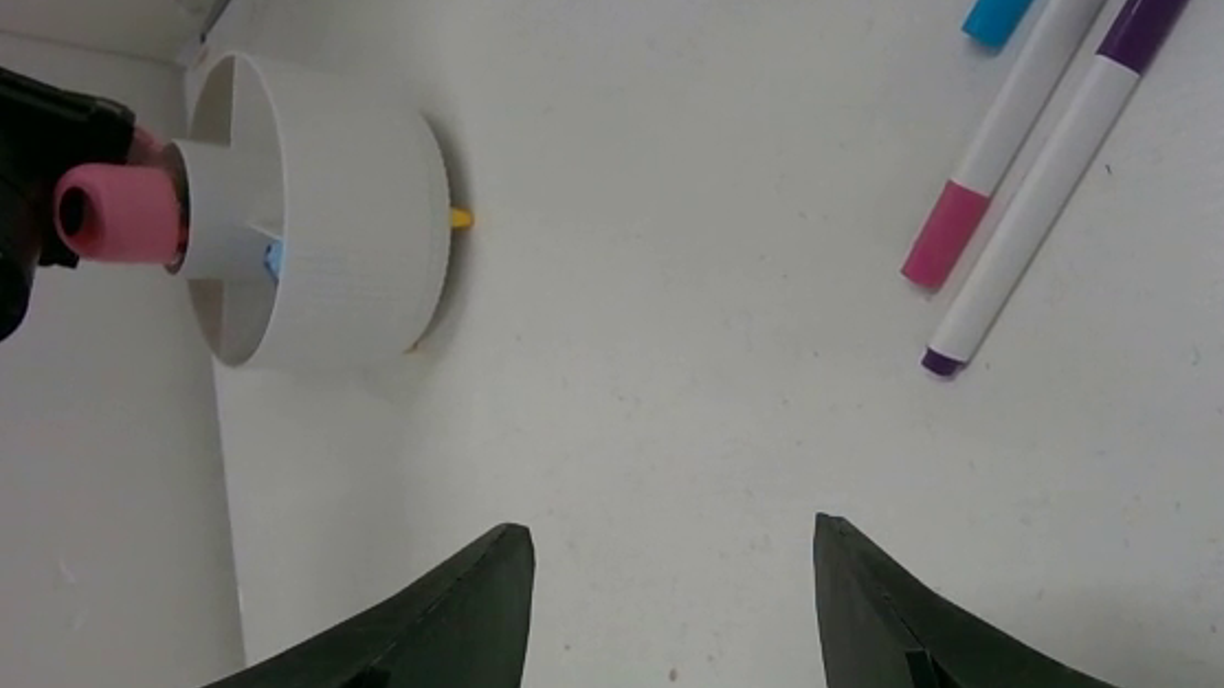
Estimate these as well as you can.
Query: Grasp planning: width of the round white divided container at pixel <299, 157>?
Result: 11.5 cm
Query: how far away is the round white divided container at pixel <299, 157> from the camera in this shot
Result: 38.2 cm
